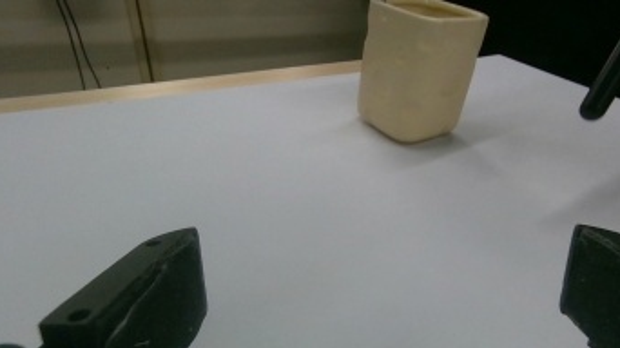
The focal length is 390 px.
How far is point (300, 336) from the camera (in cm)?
19.1
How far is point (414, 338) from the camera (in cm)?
19.7
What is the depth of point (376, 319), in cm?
20.4
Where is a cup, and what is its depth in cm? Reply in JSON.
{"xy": [425, 35], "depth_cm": 30.0}
